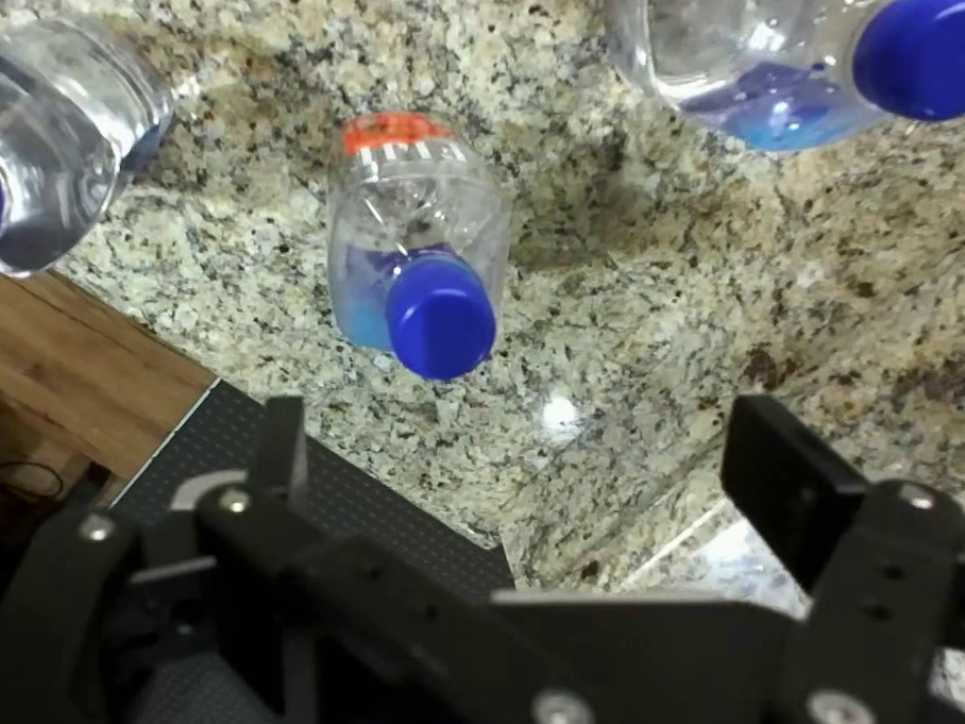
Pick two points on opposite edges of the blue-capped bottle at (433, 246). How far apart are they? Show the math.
Physical span ≈ 6.4 cm
Opposite edges: (329, 246), (508, 246)
Span in the image = 508 - 329 = 179 px
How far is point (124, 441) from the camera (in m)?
1.45
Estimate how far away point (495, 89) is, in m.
0.36
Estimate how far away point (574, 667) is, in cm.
8.6
